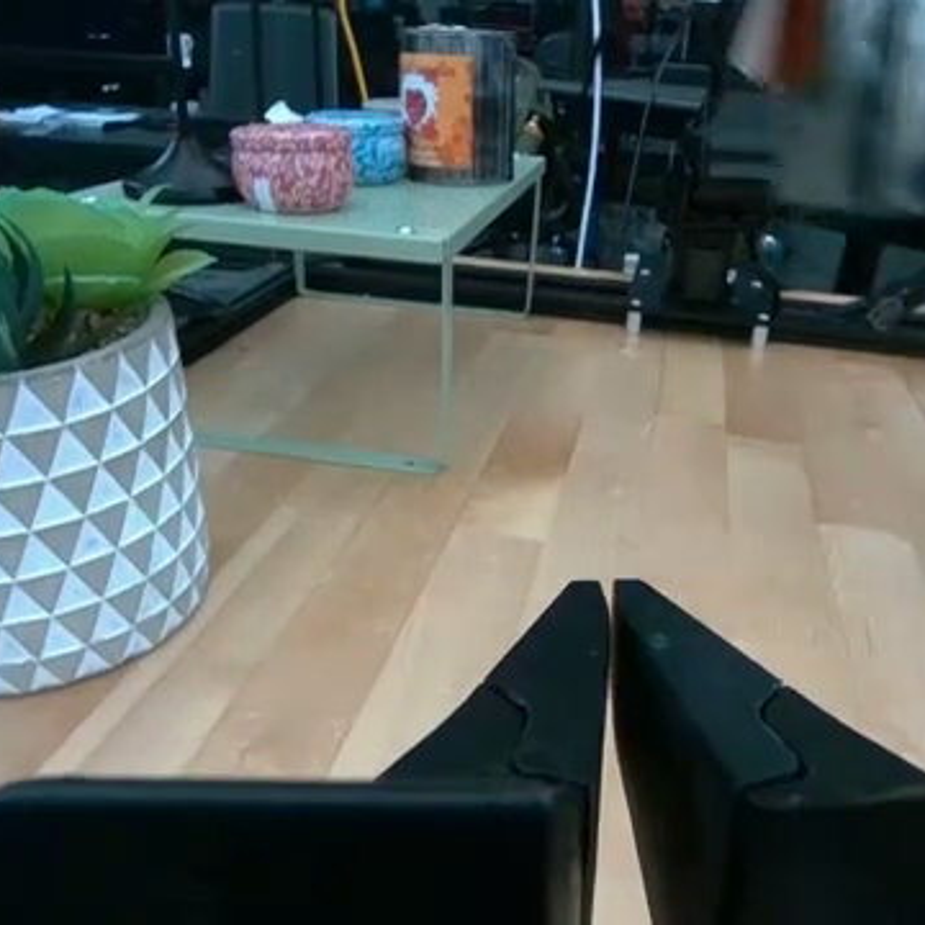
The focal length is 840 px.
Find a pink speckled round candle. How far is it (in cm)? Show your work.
Position in the image: (291, 158)
Edge pixels: (232, 168), (350, 168)
Apparent size = 350 - 232 = 118 px
Physical size ≈ 6.1 cm
Depth = focal length * physical size / apparent size = 840 * 6.1 / 118 = 43.4 cm
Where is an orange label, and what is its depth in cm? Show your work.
Position in the image: (440, 75)
Edge pixels: (404, 111), (471, 111)
Apparent size = 471 - 404 = 67 px
Physical size ≈ 4.3 cm
Depth = focal length * physical size / apparent size = 840 * 4.3 / 67 = 53.9 cm
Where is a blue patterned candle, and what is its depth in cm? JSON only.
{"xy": [376, 127], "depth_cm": 51.1}
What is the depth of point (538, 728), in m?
0.066
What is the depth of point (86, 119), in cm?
213.8
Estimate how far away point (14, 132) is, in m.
1.943
